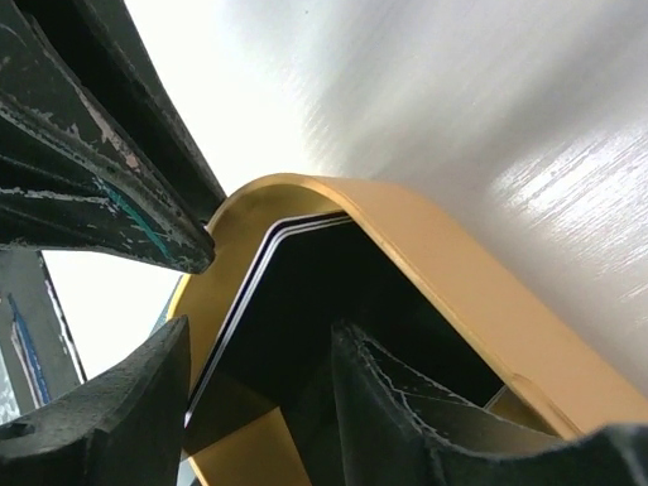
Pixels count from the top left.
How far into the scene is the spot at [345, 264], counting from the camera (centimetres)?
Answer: 14.3
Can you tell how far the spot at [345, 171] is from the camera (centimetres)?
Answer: 17.4
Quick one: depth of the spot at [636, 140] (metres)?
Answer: 0.123
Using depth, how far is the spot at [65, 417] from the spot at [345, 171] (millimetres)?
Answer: 118
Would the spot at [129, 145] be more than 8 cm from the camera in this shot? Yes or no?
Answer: Yes
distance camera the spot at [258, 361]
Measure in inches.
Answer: 6.0
